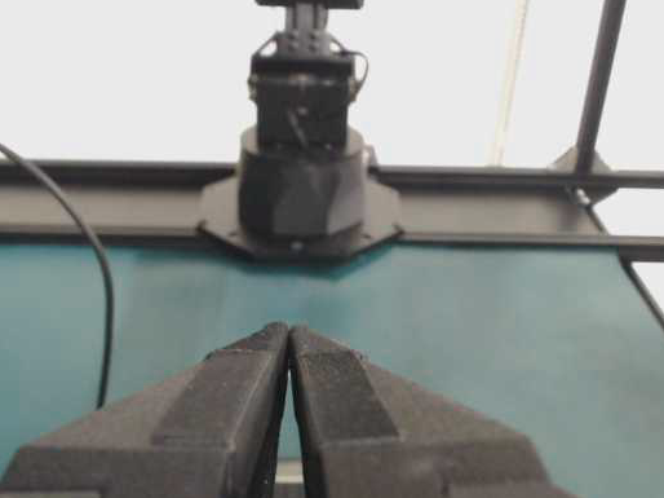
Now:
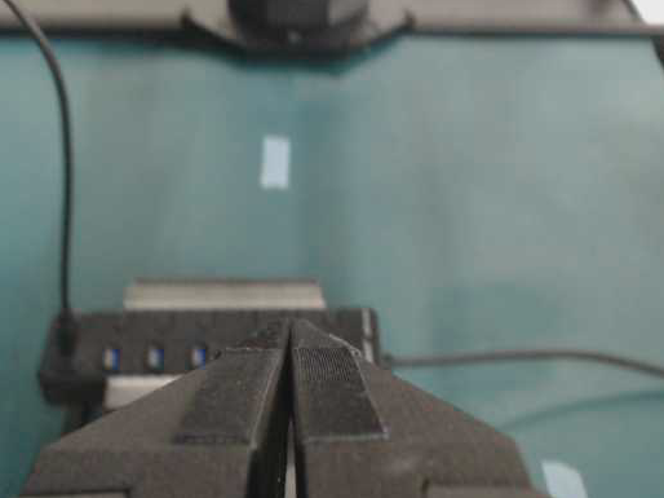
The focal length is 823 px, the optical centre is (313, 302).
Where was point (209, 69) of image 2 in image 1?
[220, 273]
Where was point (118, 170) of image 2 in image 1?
[136, 361]
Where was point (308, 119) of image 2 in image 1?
[309, 318]
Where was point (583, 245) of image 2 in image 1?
[561, 432]
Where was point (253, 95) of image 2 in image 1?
[260, 296]
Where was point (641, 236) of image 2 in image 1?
[614, 424]
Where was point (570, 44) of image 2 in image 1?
[543, 254]
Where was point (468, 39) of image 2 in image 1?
[452, 249]
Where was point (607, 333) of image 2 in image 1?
out of view
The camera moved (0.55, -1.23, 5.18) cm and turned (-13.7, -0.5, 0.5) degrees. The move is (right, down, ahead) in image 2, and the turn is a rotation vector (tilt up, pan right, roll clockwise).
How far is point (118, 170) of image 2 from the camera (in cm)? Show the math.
In image 1: (136, 361)
Lens distortion: small
Without the rotation = (136, 361) rotated by (13.7, 0.5, -0.5) degrees = (141, 164)
Shift in x = 141 - 118 = 23 px
Pixels from centre = 141 - 313 = -172 px
Depth = (focal length * move right - pixels from centre * move ahead) / shift = (823 * 0.55 - (-172) * 5.18) / 23 = (452.65 - (-890.96)) / 23 = 1343.61 / 23 = 58.4 cm
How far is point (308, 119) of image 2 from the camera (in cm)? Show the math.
In image 1: (309, 318)
Lens distortion: small
Without the rotation = (309, 318) rotated by (13.7, 0.5, -0.5) degrees = (315, 118)
Shift in x = 315 - 308 = 7 px, too small to triangulate
Depth ~ 63.9 cm
